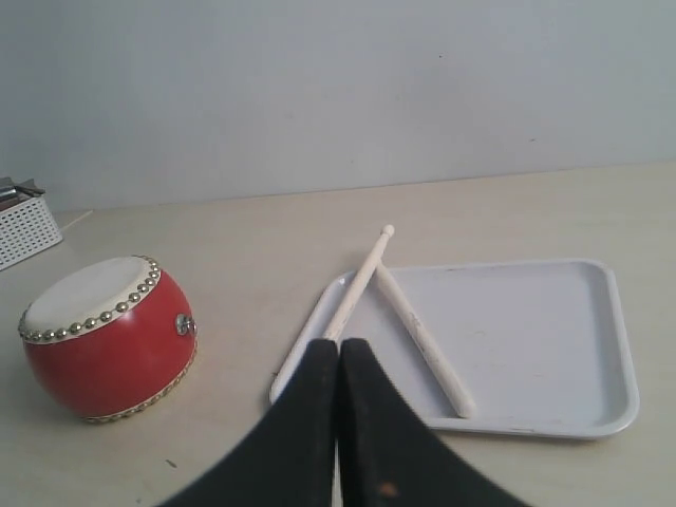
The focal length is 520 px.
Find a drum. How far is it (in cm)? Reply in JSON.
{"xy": [104, 336], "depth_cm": 41.4}
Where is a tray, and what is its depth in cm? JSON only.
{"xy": [549, 338], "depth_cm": 40.2}
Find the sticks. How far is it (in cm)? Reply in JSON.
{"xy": [421, 334], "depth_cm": 43.7}
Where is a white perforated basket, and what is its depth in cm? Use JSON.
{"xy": [23, 226], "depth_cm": 95.7}
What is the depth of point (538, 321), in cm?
42.1
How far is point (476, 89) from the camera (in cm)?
64.6
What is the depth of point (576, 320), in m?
0.41
